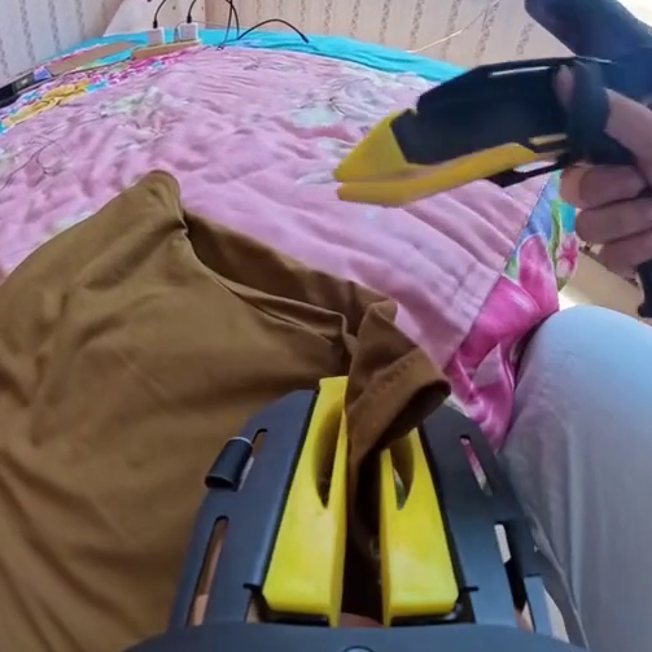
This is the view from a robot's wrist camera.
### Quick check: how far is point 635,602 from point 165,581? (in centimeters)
23.4 centimeters or so.

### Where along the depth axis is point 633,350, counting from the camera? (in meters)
Its depth is about 0.195 meters.

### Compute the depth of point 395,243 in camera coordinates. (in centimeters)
Approximately 25.6 centimeters.

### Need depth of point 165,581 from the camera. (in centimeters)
The depth is 12.1 centimeters.

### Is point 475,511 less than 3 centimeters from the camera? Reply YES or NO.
NO

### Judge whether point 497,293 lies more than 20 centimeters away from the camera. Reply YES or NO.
YES

